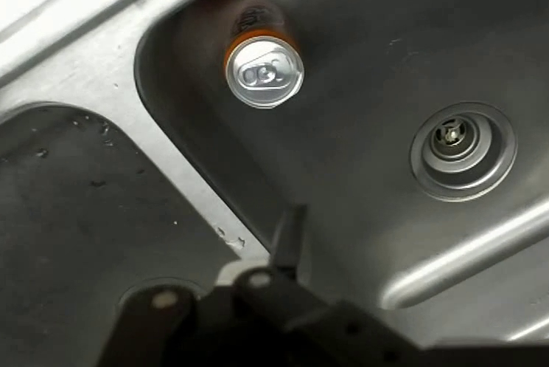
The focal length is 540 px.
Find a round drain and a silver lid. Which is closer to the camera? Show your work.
Round drain: at (463, 140), depth ≈ 57.4 cm
Silver lid: at (264, 70), depth ≈ 37.8 cm
Compare the depths: 37.8 < 57.4
Closer: silver lid
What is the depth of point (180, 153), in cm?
37.8
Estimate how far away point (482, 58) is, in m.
0.51
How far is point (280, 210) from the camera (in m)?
0.50
